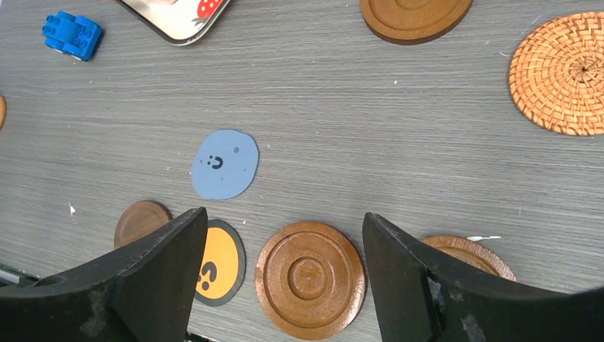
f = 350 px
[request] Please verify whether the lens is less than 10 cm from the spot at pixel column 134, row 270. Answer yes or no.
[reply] Yes.
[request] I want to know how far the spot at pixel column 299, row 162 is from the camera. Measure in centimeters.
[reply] Approx. 36.7 cm.
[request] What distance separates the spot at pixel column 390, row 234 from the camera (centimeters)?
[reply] Approx. 11.3 cm.
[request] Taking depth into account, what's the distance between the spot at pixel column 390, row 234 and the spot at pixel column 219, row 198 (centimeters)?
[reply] Approx. 30.2 cm.
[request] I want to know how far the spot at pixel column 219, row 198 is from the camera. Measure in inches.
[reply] Approx. 15.4 in.
